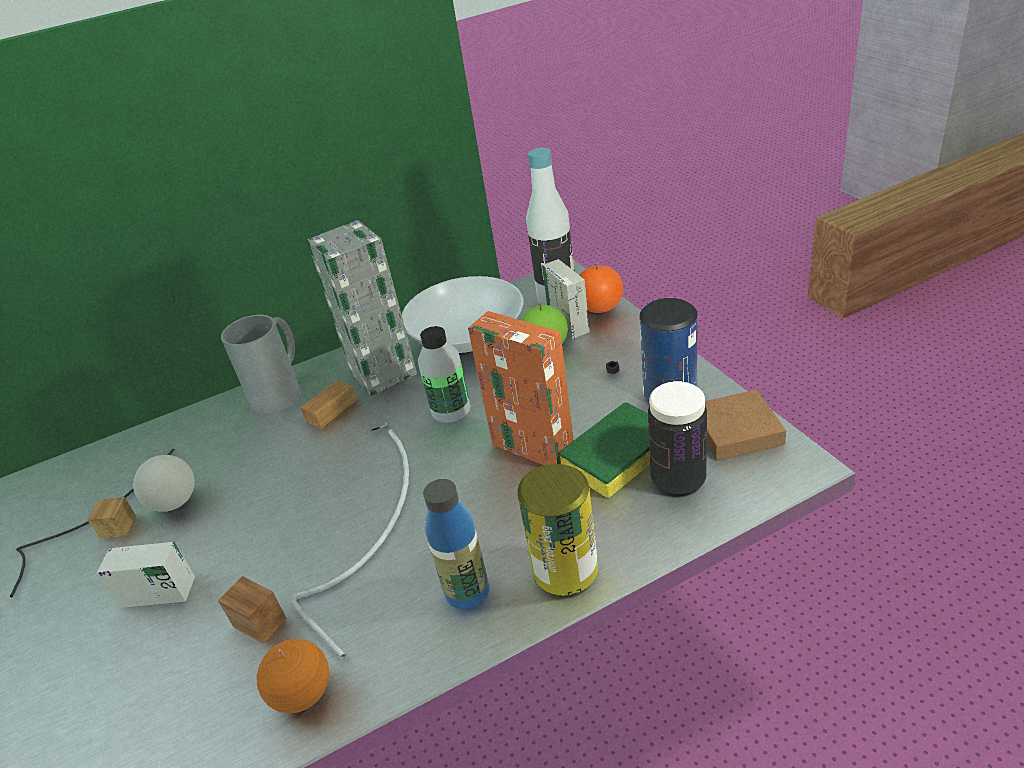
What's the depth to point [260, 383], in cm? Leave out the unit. 105.5
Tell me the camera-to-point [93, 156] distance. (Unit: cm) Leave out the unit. 123.9
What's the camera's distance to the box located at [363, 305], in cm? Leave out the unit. 101.1
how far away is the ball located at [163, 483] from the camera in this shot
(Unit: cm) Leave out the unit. 91.9
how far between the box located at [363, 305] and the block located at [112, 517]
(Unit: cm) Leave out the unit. 38.0
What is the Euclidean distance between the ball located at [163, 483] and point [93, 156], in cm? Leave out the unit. 61.6
